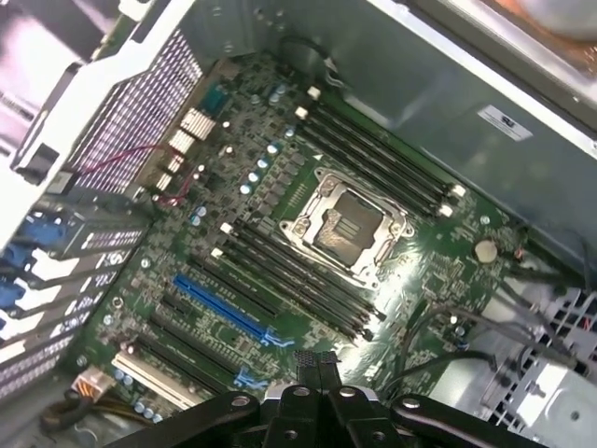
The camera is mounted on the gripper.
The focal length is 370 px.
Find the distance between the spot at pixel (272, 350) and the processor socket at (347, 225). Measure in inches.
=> ~5.0 inches
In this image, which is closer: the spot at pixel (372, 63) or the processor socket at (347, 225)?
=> The spot at pixel (372, 63)
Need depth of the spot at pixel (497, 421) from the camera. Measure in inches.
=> ~13.0 inches
